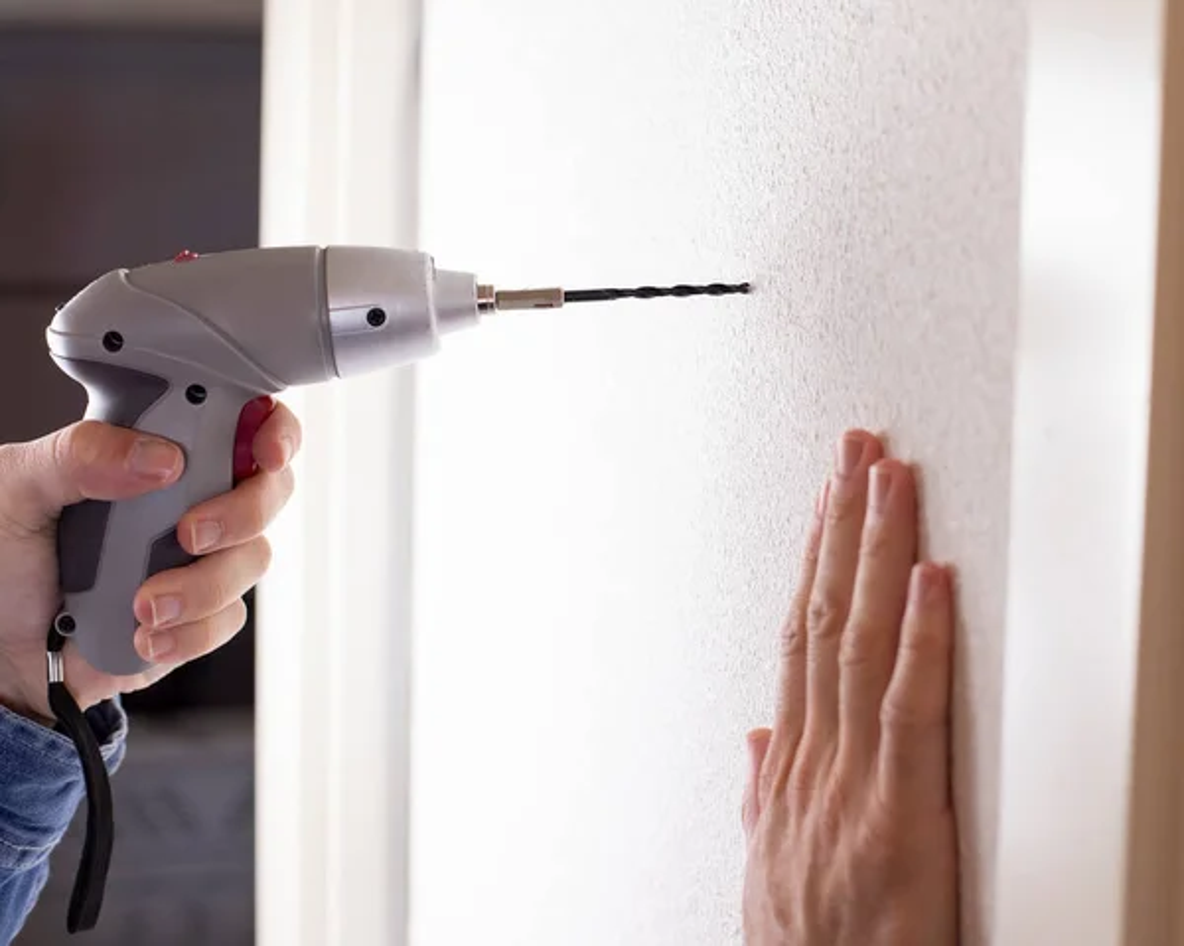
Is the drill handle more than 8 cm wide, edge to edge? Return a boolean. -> False
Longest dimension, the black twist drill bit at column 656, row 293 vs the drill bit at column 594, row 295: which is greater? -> That's the drill bit.
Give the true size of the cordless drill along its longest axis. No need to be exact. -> My estimate is 24 cm.
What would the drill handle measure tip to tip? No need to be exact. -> My estimate is 11 cm.
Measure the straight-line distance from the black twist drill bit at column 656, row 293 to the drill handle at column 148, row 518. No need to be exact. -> Around 21 cm.
